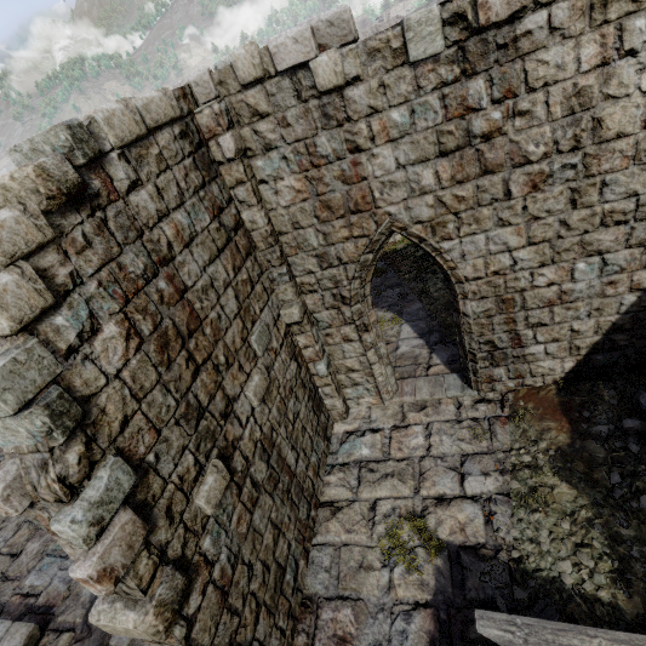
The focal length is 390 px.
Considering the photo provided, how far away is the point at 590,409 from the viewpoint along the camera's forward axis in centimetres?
680

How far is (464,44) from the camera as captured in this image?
4.90 metres

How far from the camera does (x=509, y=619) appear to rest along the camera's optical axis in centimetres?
414

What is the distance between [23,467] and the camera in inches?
133

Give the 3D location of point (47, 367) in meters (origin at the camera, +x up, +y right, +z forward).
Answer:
(-0.39, -2.28, 3.32)

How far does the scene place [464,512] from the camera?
6.27m

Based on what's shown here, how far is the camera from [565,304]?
21.6 feet

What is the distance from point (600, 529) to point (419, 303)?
7659 millimetres

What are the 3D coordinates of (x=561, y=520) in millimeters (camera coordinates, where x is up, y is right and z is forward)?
(-3023, 3650, 5567)

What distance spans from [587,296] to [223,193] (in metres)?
6.17

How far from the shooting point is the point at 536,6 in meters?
4.58

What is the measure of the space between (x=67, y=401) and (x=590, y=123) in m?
6.70

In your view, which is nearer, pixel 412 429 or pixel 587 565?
pixel 587 565

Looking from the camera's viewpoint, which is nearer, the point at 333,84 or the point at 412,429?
the point at 333,84

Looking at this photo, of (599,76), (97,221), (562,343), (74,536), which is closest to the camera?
(74,536)

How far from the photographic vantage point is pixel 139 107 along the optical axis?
485 cm

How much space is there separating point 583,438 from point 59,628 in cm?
1036

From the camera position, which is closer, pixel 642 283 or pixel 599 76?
pixel 599 76

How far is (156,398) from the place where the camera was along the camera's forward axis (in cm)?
431

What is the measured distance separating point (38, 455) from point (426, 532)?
5.60 meters

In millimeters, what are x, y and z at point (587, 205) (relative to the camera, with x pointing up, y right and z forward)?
(1693, 3856, 5583)

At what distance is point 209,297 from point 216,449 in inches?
80.0

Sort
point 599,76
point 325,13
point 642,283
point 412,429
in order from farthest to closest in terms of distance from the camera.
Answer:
point 412,429
point 642,283
point 325,13
point 599,76
